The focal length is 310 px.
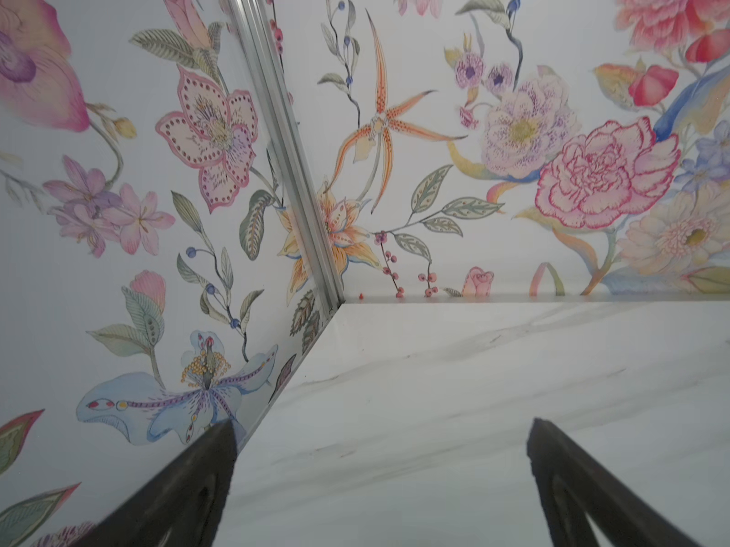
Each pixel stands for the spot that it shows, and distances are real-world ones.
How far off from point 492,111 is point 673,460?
15.32 inches

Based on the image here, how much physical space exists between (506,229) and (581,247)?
107mm

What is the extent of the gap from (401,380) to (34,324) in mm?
338

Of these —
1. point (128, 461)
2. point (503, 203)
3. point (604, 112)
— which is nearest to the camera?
point (128, 461)

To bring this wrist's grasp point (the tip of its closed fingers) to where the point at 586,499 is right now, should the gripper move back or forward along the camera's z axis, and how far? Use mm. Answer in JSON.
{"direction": "back", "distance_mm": 27}

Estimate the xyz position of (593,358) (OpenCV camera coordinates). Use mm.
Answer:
(263, 90, 337)

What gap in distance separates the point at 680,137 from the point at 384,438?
0.473 metres

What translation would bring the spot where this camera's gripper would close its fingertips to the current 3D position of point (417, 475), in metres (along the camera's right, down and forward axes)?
(0.044, 0.122, 0.184)

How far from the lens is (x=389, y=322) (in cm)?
49.1

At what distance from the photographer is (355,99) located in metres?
0.456

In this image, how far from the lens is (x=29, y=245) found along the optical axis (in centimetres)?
25.2

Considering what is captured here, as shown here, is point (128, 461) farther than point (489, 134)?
No

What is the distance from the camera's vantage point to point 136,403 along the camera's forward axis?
0.318m

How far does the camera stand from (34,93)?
25.4 centimetres

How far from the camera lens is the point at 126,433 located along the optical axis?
1.015 feet

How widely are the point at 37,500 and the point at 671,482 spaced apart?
1.593ft

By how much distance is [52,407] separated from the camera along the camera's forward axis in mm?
263

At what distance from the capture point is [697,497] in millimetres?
213

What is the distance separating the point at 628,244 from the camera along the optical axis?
40.8 cm

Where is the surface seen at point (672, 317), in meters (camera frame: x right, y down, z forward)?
(0.381, 0.050, 0.357)

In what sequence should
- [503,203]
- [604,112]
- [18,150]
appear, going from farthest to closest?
[503,203] > [604,112] > [18,150]

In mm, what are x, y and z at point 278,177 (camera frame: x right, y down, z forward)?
(-140, -148, 513)

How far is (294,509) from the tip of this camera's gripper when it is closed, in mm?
249

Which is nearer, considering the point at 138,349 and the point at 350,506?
the point at 350,506

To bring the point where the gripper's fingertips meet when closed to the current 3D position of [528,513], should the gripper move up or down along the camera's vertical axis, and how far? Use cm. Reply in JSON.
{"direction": "down", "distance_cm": 12.4}

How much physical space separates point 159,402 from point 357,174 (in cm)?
38.5

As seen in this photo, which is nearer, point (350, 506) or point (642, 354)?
point (350, 506)
